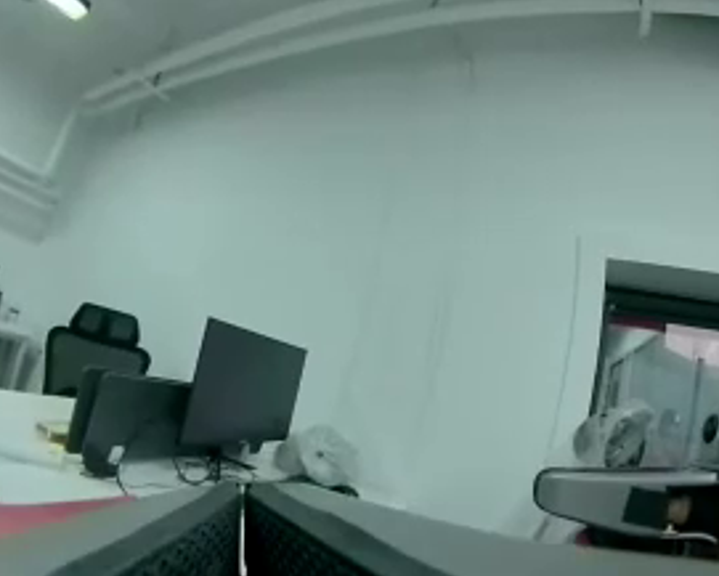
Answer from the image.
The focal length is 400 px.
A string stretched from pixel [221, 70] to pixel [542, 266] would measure two hundred fourteen centimetres.
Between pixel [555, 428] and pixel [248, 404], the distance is one hundred six centimetres.
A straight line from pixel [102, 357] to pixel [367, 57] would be two hundred twenty-three centimetres long.
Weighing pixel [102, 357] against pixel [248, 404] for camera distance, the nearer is pixel [248, 404].
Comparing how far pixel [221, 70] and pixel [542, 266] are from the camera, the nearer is pixel [542, 266].
